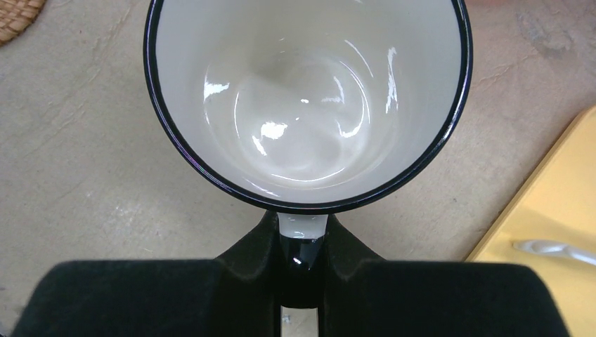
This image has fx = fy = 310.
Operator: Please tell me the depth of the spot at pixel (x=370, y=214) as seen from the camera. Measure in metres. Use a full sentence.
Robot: The spot at pixel (x=370, y=214) sits 0.203 m from the camera.
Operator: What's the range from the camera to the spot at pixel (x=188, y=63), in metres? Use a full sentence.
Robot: The spot at pixel (x=188, y=63) appears at a camera distance of 0.097 m.
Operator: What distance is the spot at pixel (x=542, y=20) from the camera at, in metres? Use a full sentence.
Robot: The range from the camera to the spot at pixel (x=542, y=20) is 0.212 m.
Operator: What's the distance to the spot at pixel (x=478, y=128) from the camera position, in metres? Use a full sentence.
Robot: The spot at pixel (x=478, y=128) lies at roughly 0.209 m from the camera.
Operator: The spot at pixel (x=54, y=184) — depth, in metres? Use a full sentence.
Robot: Measured from the camera, the spot at pixel (x=54, y=184) is 0.186 m away.
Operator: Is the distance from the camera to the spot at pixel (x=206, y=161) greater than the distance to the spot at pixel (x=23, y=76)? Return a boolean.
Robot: False
